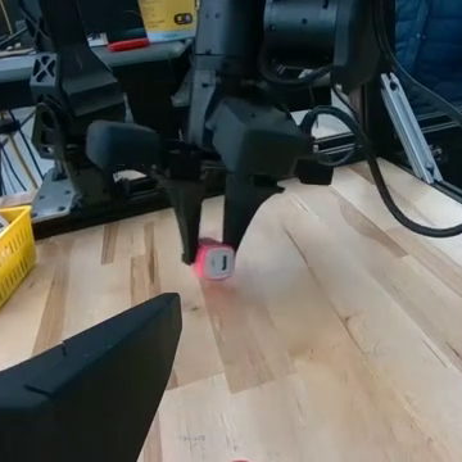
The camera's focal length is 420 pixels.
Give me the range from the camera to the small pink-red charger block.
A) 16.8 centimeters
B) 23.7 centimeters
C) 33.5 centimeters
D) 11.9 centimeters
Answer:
C)
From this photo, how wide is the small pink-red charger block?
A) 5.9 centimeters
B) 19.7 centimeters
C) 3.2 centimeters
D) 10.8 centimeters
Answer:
C)
